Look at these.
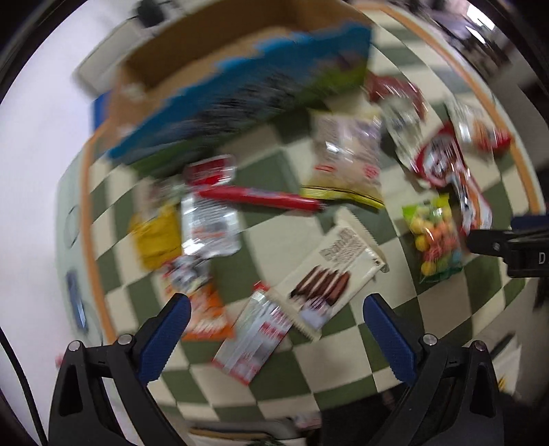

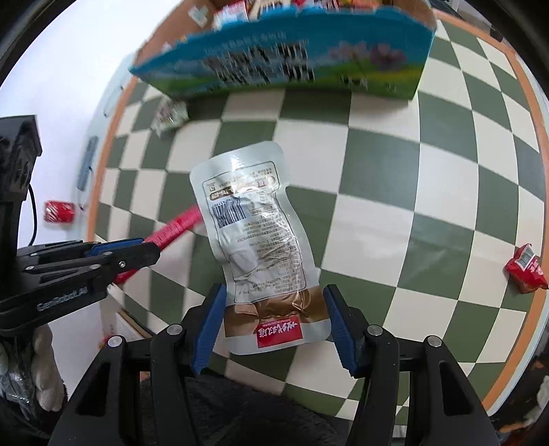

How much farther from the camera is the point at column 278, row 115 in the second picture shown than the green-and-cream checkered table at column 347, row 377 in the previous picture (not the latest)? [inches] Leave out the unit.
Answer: 2.2
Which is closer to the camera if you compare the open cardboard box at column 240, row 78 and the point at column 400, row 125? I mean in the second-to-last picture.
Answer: open cardboard box at column 240, row 78
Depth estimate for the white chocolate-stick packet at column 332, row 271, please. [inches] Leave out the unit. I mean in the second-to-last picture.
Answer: 8.0
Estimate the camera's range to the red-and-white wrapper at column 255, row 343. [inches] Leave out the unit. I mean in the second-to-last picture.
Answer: 8.4
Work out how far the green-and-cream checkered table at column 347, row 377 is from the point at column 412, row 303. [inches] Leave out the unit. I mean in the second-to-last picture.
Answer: 4.3
